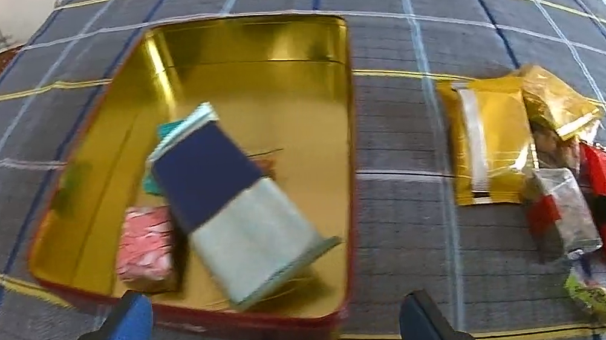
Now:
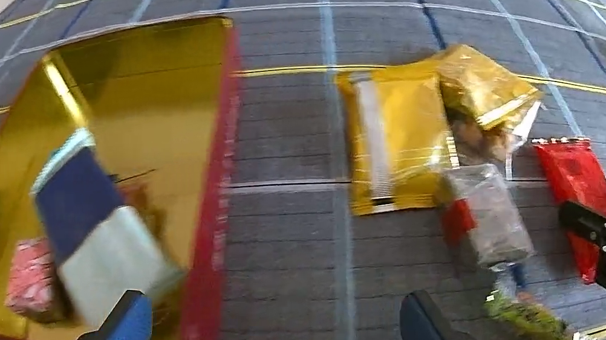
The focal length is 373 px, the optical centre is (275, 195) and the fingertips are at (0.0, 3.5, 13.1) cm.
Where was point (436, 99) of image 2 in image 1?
[522, 111]
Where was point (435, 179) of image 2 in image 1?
[522, 179]
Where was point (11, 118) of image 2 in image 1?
[114, 88]
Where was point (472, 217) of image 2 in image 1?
[557, 210]
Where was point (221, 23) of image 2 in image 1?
[336, 22]
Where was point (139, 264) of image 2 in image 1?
[290, 232]
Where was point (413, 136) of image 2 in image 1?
[504, 140]
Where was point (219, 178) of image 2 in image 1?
[351, 161]
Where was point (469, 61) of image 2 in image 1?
[545, 81]
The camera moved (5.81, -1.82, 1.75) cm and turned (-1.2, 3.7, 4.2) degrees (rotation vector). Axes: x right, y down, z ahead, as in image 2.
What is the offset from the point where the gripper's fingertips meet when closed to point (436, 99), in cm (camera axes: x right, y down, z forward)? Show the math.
Same point in image 1: (522, 111)
Lens distortion: too large to triangulate
Estimated depth: about 21.8 cm
Right of the camera: about 10.3 cm
Down from the camera: about -6.1 cm
From the fingertips = (right, down, depth) - fingertips = (10.3, -6.1, 21.8) - (0.0, 3.5, 13.1) = (10.3, -9.6, 8.7) cm
Between the fingers? no
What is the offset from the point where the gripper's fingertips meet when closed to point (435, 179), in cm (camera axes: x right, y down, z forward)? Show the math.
Same point in image 1: (522, 179)
Lens distortion: too large to triangulate
Estimated depth: about 20.7 cm
Right of the camera: about 9.5 cm
Down from the camera: about -0.9 cm
From the fingertips = (right, down, depth) - fingertips = (9.5, -0.9, 20.7) - (0.0, 3.5, 13.1) = (9.5, -4.4, 7.6) cm
Between the fingers? no
